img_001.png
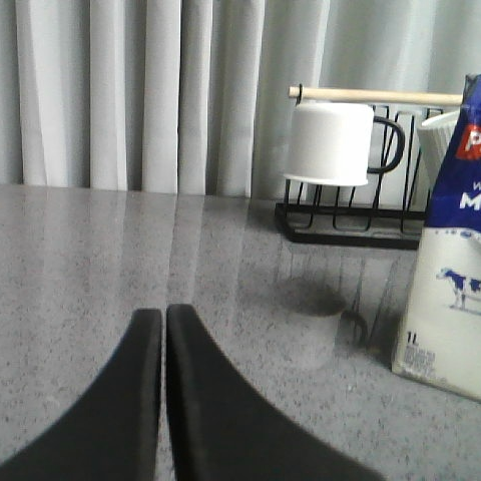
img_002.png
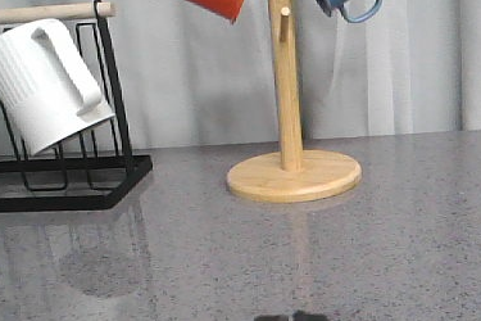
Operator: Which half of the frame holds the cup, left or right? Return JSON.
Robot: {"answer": "left"}
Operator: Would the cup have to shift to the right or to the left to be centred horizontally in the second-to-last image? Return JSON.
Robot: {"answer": "left"}
